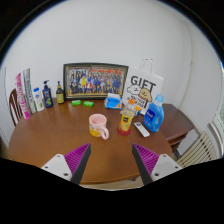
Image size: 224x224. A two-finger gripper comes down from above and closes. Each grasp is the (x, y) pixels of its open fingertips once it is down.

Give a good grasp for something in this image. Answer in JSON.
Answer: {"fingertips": [[125, 104], [137, 104]]}

